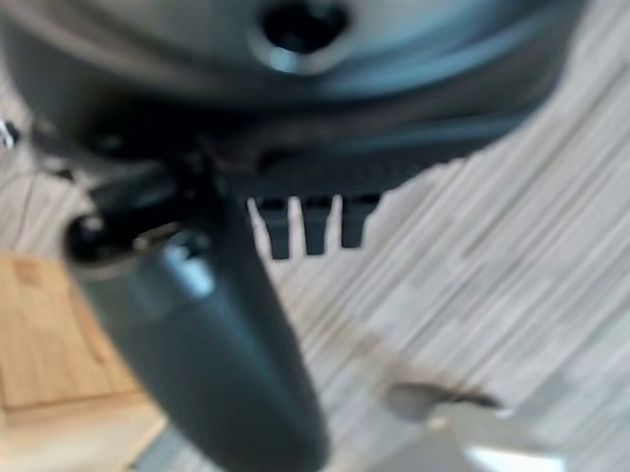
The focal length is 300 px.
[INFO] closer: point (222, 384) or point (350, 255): Point (222, 384).
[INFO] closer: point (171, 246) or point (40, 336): Point (171, 246).
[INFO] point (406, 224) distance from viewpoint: 61 centimeters.
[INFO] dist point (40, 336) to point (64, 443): 19 centimeters.
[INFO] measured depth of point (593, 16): 49 centimeters.
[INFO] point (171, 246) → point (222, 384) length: 3 centimeters.
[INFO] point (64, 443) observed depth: 48 centimeters.
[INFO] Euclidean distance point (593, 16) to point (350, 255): 59 centimeters.
